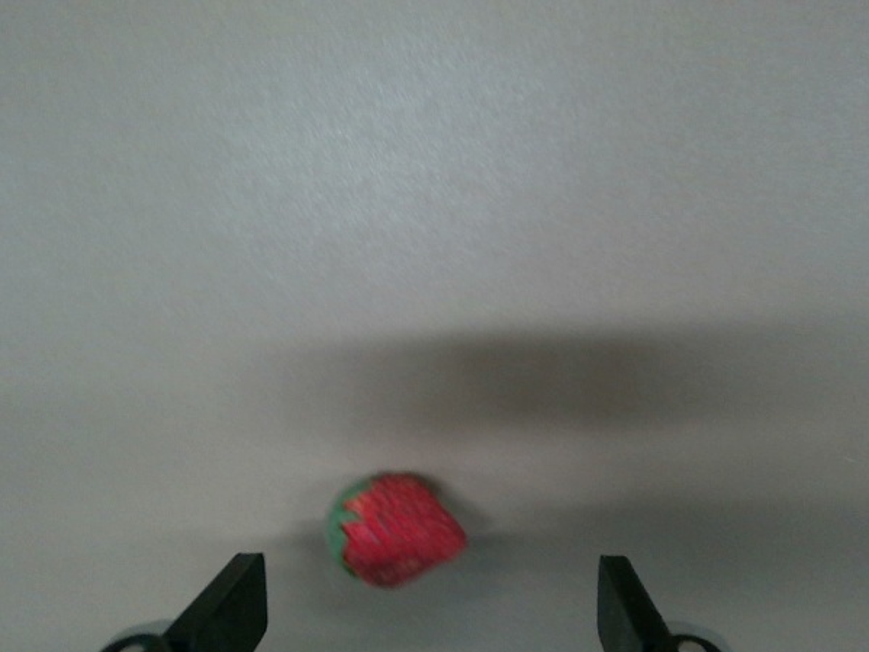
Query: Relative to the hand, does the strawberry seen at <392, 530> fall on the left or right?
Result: Left
